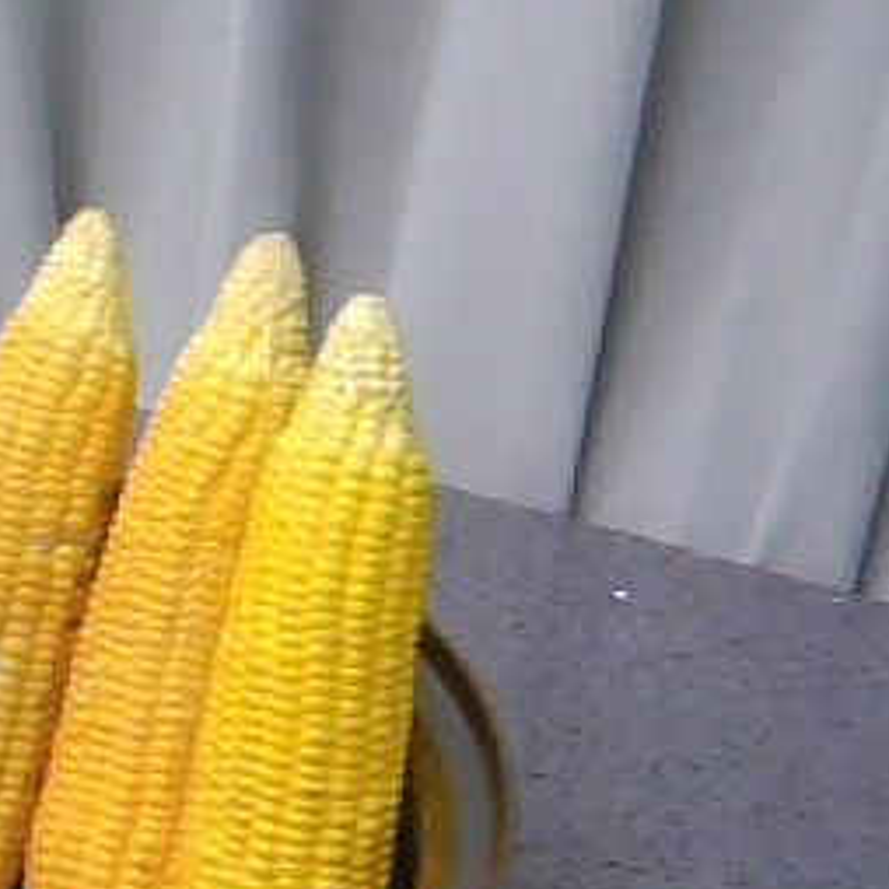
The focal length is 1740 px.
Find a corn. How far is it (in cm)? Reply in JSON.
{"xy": [306, 712], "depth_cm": 38.0}
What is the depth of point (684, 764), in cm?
62.0
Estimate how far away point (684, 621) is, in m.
0.71
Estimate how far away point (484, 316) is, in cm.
73.7
